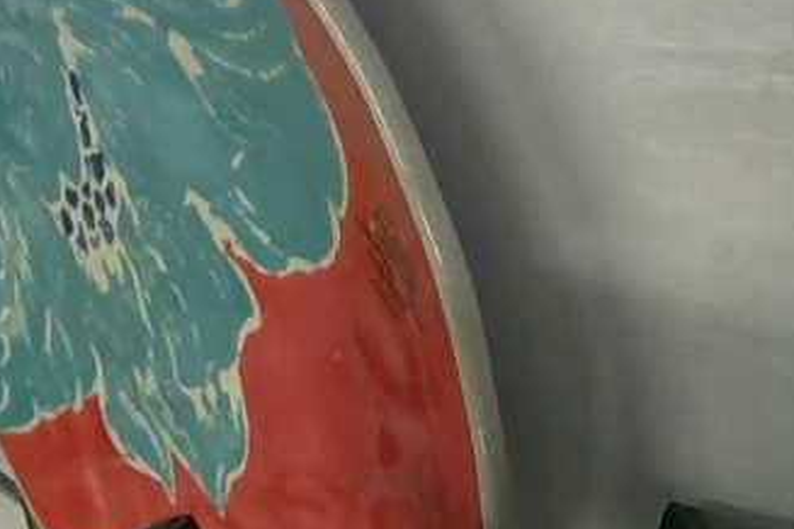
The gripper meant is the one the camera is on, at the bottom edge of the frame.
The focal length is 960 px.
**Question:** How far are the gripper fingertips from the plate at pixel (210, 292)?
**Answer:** That's about 8.3 centimetres.

